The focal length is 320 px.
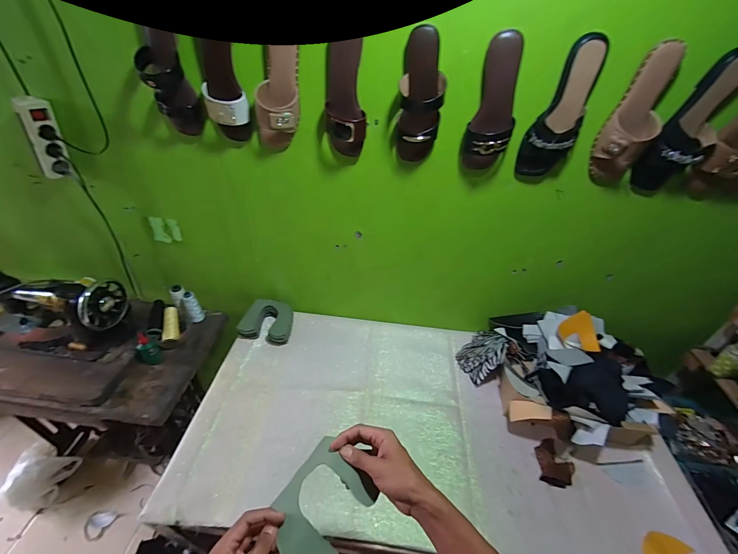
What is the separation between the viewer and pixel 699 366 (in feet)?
2.957

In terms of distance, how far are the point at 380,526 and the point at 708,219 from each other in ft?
3.429

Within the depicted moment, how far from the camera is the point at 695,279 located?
0.918 metres

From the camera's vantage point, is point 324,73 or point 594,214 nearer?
point 324,73

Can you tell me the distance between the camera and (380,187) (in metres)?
0.835

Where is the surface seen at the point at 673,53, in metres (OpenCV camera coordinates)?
(0.507, -0.371, 0.526)

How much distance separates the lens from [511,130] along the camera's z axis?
0.642 metres

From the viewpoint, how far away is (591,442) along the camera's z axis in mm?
727

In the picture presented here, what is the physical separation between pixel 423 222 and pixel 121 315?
3.012ft

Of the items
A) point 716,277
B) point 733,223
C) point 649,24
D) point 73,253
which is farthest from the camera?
point 73,253

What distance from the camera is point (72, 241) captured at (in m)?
1.027

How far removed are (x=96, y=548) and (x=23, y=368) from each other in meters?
0.816

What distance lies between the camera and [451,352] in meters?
1.032

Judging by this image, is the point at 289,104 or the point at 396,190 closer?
the point at 289,104

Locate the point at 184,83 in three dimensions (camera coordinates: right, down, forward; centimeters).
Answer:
(-38.9, -40.8, 66.7)

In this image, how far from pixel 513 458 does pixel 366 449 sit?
50.4 centimetres

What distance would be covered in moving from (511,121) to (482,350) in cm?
60.1

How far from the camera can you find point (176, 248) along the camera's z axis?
1011 mm

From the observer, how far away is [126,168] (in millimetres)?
843

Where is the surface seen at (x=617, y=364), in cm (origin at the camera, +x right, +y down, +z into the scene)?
(61.6, 21.8, 78.4)

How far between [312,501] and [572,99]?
1.003m

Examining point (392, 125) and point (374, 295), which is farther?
point (374, 295)

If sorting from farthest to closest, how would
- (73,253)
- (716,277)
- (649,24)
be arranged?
(73,253), (716,277), (649,24)
